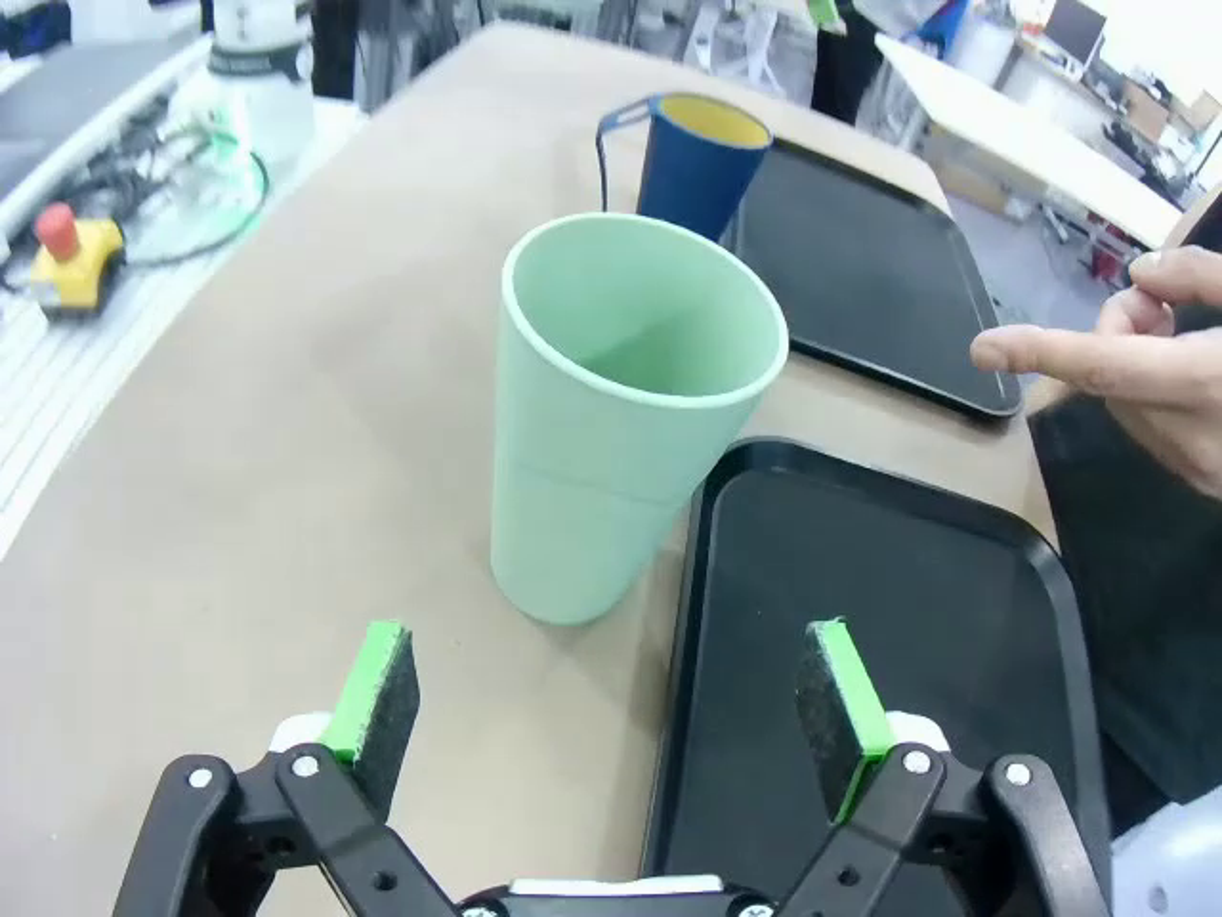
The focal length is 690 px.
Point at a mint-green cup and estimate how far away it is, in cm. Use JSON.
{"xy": [642, 339], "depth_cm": 25.9}
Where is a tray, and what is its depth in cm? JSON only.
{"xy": [951, 597], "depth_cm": 36.1}
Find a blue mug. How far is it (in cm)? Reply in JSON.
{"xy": [707, 148], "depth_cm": 37.9}
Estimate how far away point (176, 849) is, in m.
0.067
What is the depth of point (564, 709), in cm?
28.1
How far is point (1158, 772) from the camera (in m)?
0.345
